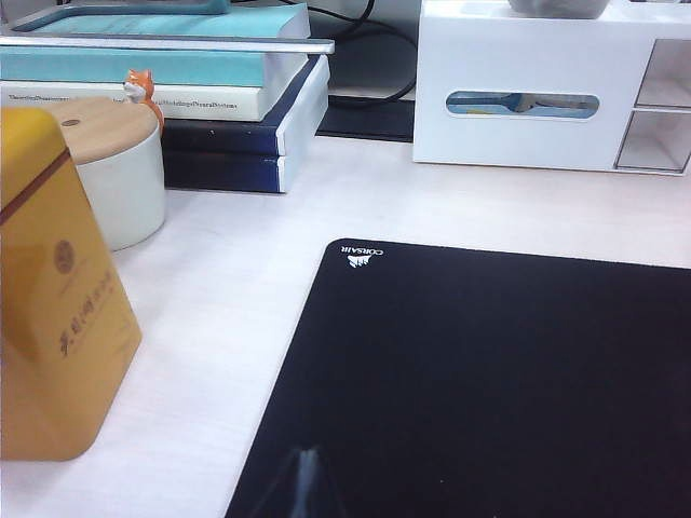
Tell me the distance between the camera and the black mat located at <486, 378>. Measure in centimetres.
25.1
How far away from the viewer does point <290, 21> sit, in centimetres?
46.8
How far does point <471, 442> lie from the point of view of this shot, in centimetres?
22.2
Please report the distance between the lens and point <337, 472>. Measure in centimetres.
21.1
Is point <541, 104> more in the foreground than point <92, 107>? Reply YES or NO.
NO.
Is point <215, 43> nearer than 20cm to the camera or not? Reply YES or NO.
NO.
Distance from point <607, 136> to point <471, 442>, in centimetres?
31.6
